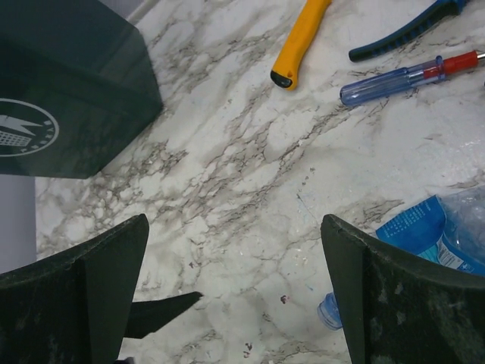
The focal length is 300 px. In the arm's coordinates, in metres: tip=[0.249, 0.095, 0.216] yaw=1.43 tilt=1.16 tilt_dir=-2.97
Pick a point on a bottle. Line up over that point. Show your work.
Bottle: pixel (327, 310)
Going straight down, the gripper lands at: (352, 231)
Gap right in the picture ≈ -0.025 m
Gap up in the picture ≈ -0.078 m
Picture right, in the arm's axes = (cos(yaw), sin(yaw)) = (cos(1.43), sin(1.43)) = (0.140, 0.990)
Picture up, in the arm's axes = (-sin(yaw), cos(yaw)) = (-0.990, 0.140)
Move = gap right * picture right + gap up * picture up = -0.025 * (0.140, 0.990) + (-0.078) * (-0.990, 0.140) = (0.074, -0.036) m
Target = tip + move = (0.249, 0.095) + (0.074, -0.036) = (0.323, 0.059) m
Distance to move = sqrt(0.074^2 + (-0.036)^2) = 0.082 m
Lined up before moving (within 0.02 m)? 0.082 >= 0.02, so no
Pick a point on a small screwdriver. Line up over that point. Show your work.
Small screwdriver: pixel (405, 79)
Going straight down, the gripper lands at: (352, 231)
Gap right in the picture ≈ 0.068 m
Gap up in the picture ≈ 0.143 m
Picture right, in the arm's axes = (cos(yaw), sin(yaw)) = (cos(1.43), sin(1.43)) = (0.140, 0.990)
Picture up, in the arm's axes = (-sin(yaw), cos(yaw)) = (-0.990, 0.140)
Move = gap right * picture right + gap up * picture up = 0.068 * (0.140, 0.990) + 0.143 * (-0.990, 0.140) = (-0.132, 0.087) m
Target = tip + move = (0.249, 0.095) + (-0.132, 0.087) = (0.117, 0.182) m
Distance to move = sqrt((-0.132)^2 + 0.087^2) = 0.158 m
Lined up before moving (within 0.02 m)? 0.158 >= 0.02, so no
